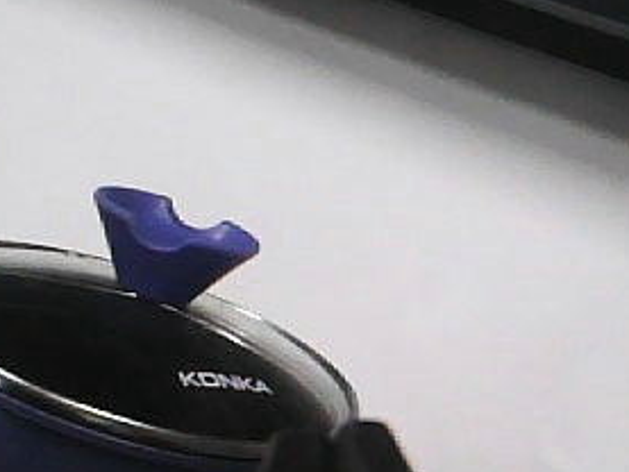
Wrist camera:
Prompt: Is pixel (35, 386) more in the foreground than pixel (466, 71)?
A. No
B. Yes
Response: B

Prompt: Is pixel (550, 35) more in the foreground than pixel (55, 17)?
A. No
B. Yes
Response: B

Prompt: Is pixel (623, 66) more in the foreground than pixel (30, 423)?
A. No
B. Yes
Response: A

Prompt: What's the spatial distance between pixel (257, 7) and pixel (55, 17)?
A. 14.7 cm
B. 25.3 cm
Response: A

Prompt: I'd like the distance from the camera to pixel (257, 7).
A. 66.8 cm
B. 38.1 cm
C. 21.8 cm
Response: A

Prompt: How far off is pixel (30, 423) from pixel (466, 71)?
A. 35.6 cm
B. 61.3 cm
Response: A

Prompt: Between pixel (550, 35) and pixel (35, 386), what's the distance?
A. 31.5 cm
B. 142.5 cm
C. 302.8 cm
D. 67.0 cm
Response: A

